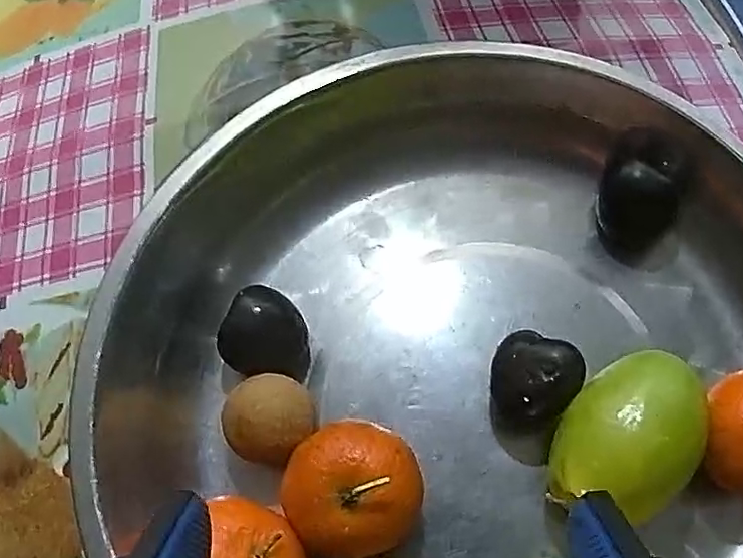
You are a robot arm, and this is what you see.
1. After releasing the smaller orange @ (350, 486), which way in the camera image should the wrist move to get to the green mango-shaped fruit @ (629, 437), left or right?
right
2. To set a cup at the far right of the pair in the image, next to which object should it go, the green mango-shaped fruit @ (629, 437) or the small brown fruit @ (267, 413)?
the green mango-shaped fruit
